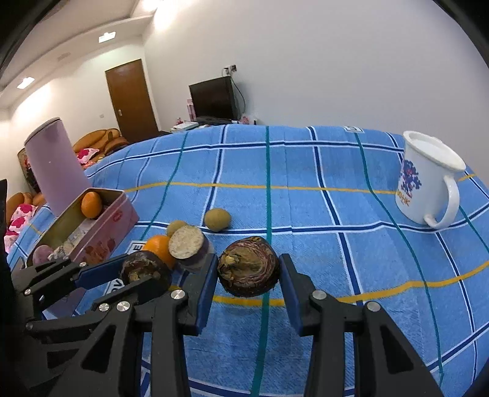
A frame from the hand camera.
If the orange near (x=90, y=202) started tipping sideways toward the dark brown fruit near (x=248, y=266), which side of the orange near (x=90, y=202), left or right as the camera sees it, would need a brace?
Right

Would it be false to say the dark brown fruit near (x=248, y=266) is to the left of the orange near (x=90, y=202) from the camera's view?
Yes

